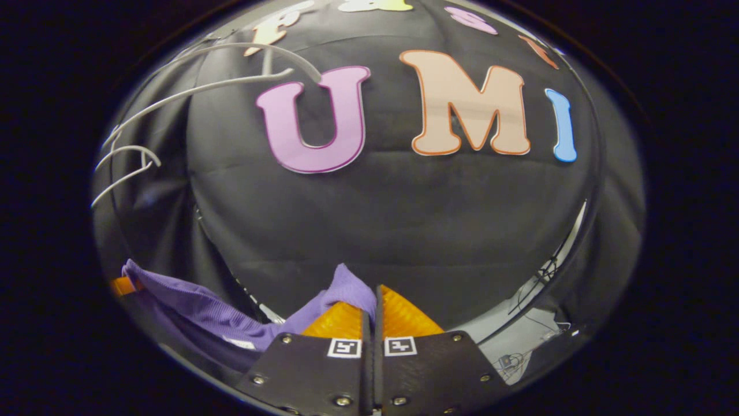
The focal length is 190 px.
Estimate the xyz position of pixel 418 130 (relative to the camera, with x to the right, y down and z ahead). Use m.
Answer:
(0.101, -0.197, 0.348)

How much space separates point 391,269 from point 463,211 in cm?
26.9

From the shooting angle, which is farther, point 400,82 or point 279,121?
point 279,121

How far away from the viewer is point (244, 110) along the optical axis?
13.52 inches

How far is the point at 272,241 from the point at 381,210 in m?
0.357

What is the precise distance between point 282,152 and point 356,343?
1.502 ft

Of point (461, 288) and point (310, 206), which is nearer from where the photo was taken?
point (310, 206)

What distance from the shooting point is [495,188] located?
0.385m

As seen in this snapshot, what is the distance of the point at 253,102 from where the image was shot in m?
0.338

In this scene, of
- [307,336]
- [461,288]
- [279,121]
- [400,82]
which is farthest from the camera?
[461,288]

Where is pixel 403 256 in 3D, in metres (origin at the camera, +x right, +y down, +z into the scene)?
(0.090, 0.135, 0.484)

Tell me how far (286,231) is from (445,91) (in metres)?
0.569

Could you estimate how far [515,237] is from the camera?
1.440ft

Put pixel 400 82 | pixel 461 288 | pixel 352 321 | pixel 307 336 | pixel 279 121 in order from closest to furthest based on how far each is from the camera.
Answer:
pixel 307 336 < pixel 352 321 < pixel 400 82 < pixel 279 121 < pixel 461 288

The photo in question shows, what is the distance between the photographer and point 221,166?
385mm

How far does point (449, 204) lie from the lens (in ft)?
1.362

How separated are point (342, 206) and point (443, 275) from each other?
38.0 centimetres

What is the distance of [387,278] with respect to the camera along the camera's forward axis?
0.521 metres

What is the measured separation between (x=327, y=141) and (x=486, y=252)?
0.554 meters

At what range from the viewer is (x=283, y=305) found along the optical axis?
0.639 metres

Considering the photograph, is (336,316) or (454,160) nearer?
(336,316)

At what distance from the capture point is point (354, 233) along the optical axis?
0.466 metres

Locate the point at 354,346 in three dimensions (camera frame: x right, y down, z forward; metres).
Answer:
(-0.007, 0.066, 0.060)
